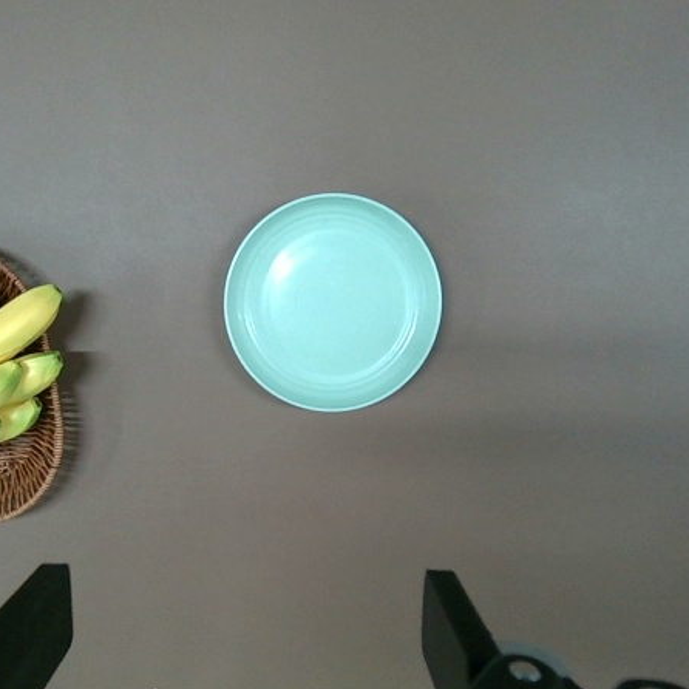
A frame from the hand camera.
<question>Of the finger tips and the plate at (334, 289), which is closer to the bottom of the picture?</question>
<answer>The finger tips.</answer>
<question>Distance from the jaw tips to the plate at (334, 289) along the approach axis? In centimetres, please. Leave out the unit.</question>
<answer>41.2</answer>
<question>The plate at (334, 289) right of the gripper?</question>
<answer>Yes.</answer>
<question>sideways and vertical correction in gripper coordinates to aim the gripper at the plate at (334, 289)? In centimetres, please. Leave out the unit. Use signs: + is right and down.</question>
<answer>5.5, -10.9</answer>
